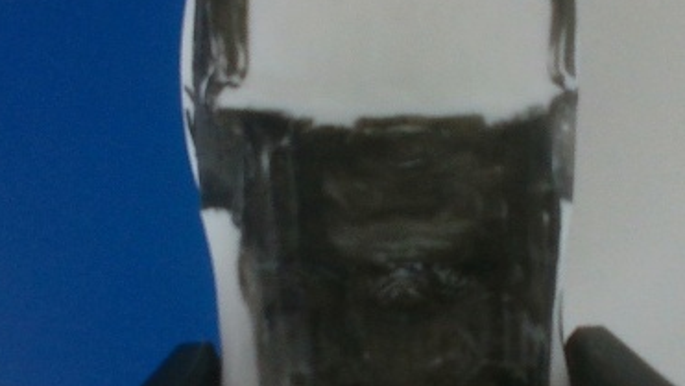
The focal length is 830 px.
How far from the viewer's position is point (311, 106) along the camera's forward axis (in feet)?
0.295

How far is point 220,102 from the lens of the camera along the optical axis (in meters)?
0.093

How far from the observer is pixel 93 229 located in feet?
0.590

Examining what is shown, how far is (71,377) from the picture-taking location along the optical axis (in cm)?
18.8

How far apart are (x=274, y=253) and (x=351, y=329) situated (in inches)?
0.45

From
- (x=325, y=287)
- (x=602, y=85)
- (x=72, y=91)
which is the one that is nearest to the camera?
(x=325, y=287)

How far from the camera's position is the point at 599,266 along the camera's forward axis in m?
0.211

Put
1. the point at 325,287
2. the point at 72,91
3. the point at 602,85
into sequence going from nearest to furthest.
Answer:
the point at 325,287
the point at 72,91
the point at 602,85

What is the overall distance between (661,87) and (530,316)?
2.52 inches

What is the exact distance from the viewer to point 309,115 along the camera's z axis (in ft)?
0.295

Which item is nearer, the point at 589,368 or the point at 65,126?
the point at 589,368

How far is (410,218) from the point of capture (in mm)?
89

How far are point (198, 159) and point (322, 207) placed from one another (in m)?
0.019

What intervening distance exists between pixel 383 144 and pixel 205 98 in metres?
0.021

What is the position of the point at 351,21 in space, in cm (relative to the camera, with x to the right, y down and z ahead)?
(0.1, -1.9, 9.0)

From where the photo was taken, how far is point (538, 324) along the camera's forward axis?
206mm

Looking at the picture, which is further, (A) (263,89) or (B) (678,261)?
(B) (678,261)

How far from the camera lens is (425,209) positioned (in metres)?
0.090

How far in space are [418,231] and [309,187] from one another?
1.3cm

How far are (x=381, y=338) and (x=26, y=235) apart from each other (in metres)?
0.113

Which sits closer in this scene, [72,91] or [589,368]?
[589,368]

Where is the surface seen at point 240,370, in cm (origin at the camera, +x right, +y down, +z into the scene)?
(-1.1, 2.0, 9.3)

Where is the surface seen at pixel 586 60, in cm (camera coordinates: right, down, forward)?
(5.7, -3.1, 19.3)
